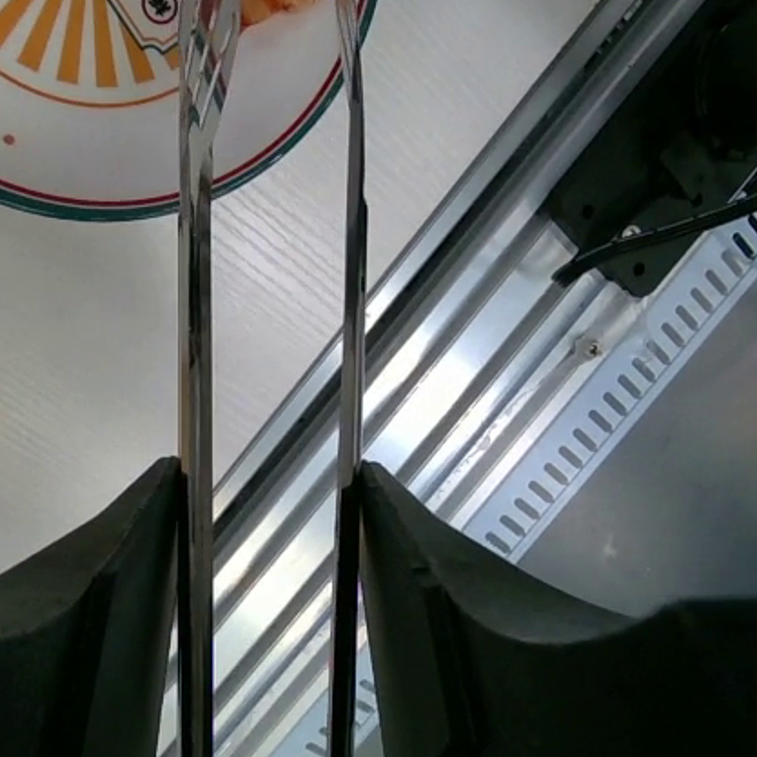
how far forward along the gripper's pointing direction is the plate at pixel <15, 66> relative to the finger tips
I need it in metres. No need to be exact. 0.16m ahead.
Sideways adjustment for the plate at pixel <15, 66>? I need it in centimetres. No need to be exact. Should be 9cm left.
